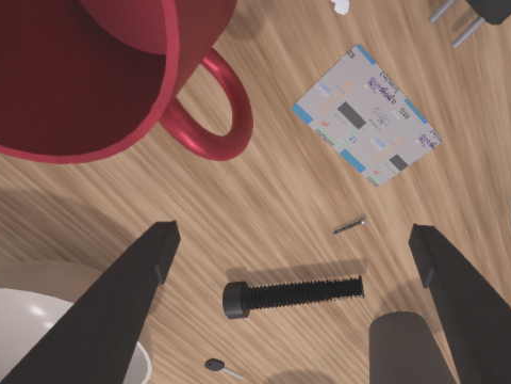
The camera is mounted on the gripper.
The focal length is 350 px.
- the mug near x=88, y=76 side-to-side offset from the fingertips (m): left 0.09
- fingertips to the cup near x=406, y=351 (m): 0.22
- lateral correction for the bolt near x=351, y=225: right
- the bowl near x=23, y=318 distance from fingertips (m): 0.33
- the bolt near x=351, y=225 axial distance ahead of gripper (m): 0.09
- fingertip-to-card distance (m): 0.11
